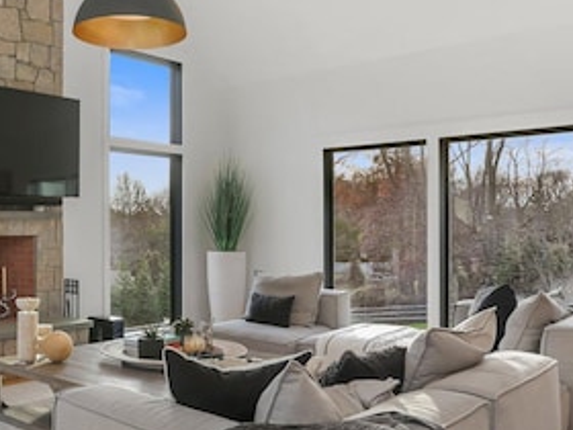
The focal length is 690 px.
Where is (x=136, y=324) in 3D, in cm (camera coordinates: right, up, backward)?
(-164, -119, -735)

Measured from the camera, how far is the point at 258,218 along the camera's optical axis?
318 inches

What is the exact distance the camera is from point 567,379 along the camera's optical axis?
4.29 m

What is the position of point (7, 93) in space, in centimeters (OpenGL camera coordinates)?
(-238, 105, -562)

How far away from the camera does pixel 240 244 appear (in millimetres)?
8132

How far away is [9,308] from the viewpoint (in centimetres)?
595

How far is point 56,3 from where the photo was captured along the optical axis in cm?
619

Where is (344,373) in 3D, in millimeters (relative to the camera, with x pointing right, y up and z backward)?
(209, -608, -2720)

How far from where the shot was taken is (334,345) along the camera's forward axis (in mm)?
5091

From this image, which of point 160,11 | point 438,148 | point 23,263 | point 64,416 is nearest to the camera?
point 64,416

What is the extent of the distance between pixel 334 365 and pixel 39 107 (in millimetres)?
4201

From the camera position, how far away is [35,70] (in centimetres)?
599

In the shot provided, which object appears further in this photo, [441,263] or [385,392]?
[441,263]

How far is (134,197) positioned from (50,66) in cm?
177

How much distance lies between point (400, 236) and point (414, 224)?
196 millimetres

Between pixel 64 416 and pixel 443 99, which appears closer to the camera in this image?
pixel 64 416

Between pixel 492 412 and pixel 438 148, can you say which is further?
pixel 438 148

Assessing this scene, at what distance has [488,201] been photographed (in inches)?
272

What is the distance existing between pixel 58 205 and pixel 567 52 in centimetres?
451

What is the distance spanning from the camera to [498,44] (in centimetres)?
659

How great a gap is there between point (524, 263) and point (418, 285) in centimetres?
101

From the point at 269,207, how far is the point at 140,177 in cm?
153

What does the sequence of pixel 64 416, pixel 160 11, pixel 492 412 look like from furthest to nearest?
pixel 160 11, pixel 492 412, pixel 64 416
